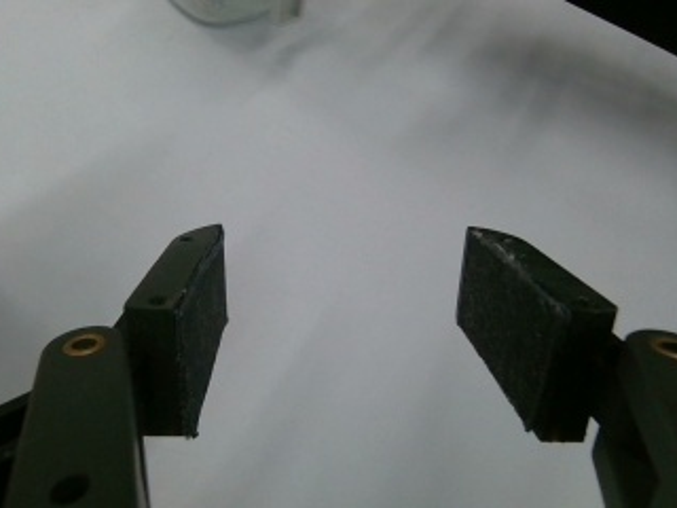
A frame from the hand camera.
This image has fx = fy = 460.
**What's nearer the camera in this picture, the point at (430, 39) or the point at (149, 214)?**
point at (149, 214)

**From this vantage point, how far off is the point at (312, 26), in millimetres? A rough figure will do.**
315

**Which of the point at (301, 434) and the point at (345, 153) is the camera farther from?**
point at (345, 153)

**Looking at this photo, what's the depth of the point at (202, 185), in millimetres? A rough figure will do.**
225

**How far off is the point at (149, 214) from the point at (301, 434), in millimetres? A rough figure will do.**
120

**What's the depth to the point at (432, 394), in millimetres? A rough figure will do.**
202

**How far does the point at (432, 394) sit from the point at (312, 26), in millimetres? A rough figure will do.**
252

